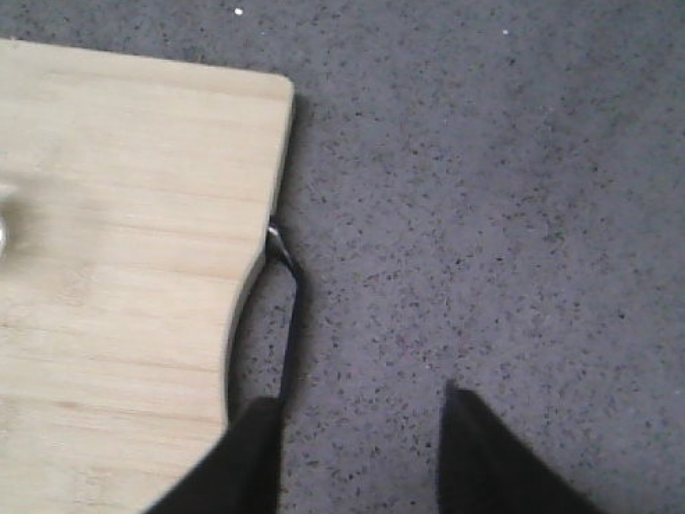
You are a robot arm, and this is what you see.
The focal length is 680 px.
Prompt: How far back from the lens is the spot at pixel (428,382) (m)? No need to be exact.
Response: 0.29m

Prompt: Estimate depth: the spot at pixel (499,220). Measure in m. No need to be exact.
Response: 0.33m

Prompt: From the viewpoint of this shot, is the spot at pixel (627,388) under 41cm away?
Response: Yes

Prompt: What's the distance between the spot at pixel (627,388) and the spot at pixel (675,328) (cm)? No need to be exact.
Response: 4cm

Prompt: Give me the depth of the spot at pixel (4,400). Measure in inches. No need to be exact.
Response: 10in

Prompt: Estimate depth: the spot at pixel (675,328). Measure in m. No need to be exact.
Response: 0.31m

